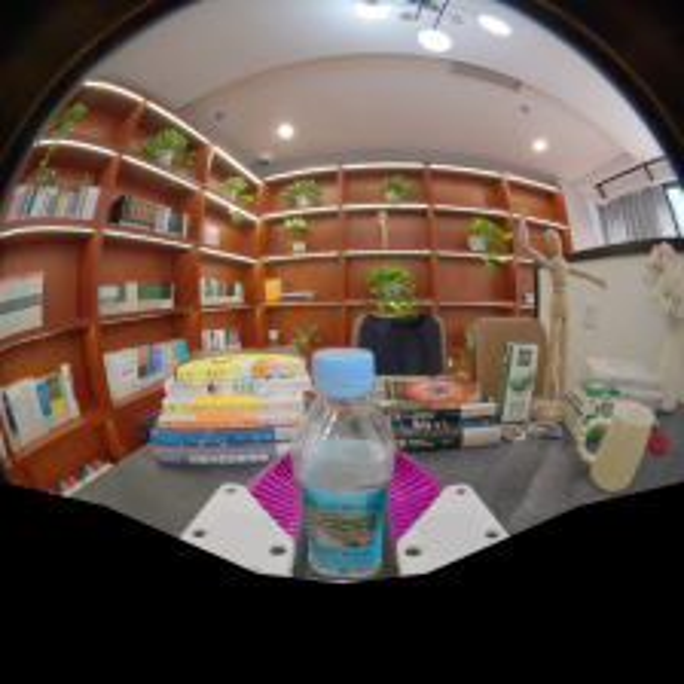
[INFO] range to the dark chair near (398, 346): 97.8 cm
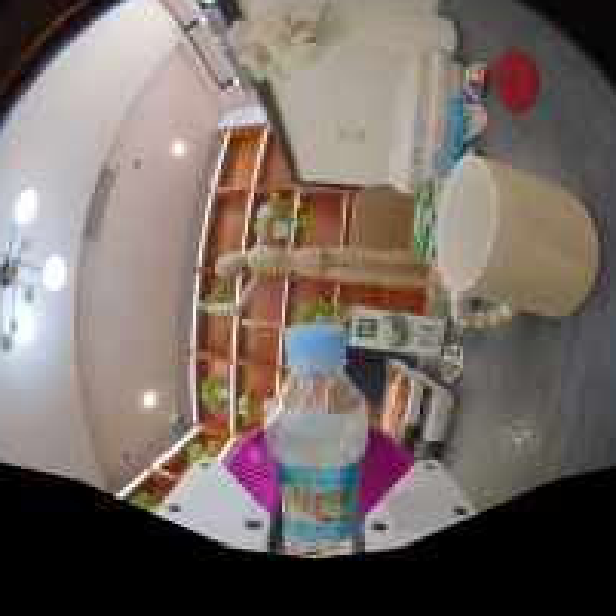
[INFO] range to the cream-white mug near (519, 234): 8.5 cm
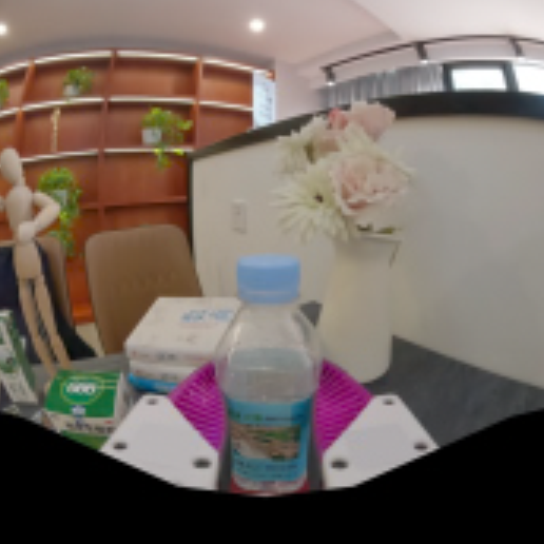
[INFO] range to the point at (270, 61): 218.4 cm
